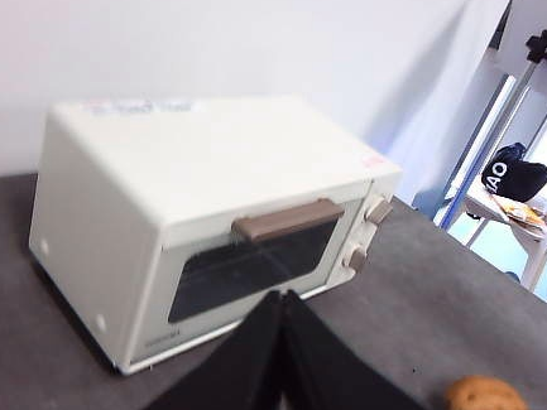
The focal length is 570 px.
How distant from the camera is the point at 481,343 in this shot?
0.80 m

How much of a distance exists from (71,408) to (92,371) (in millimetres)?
46

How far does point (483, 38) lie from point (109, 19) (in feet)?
3.67

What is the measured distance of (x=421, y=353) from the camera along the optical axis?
0.74 m

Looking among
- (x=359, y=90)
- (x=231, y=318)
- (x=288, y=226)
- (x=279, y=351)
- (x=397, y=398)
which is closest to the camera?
(x=397, y=398)

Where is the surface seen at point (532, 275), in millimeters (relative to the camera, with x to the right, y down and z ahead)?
(873, 239, 1937)

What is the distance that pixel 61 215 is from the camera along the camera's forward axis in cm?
57.3

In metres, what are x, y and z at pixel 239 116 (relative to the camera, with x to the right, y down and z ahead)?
(-0.040, -0.105, 0.676)

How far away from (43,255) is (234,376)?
22.82 inches

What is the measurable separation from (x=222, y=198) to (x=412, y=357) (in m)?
0.37

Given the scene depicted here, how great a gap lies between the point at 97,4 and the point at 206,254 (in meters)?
0.40

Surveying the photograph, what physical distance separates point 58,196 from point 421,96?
1.12 meters

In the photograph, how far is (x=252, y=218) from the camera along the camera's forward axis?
52.5 cm

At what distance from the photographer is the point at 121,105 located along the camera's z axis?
1.985ft

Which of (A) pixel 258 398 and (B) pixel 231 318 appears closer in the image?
(A) pixel 258 398

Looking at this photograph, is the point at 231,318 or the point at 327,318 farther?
the point at 327,318

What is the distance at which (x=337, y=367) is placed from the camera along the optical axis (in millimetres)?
93

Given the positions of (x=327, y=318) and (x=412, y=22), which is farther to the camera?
(x=412, y=22)

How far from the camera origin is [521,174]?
2.07 meters

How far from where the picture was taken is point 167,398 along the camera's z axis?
0.281 ft

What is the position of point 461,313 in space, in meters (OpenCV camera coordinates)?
(0.278, 0.160, 0.848)

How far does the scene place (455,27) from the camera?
1390 millimetres

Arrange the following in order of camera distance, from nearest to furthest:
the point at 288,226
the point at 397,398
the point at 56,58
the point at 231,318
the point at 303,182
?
1. the point at 397,398
2. the point at 288,226
3. the point at 303,182
4. the point at 231,318
5. the point at 56,58
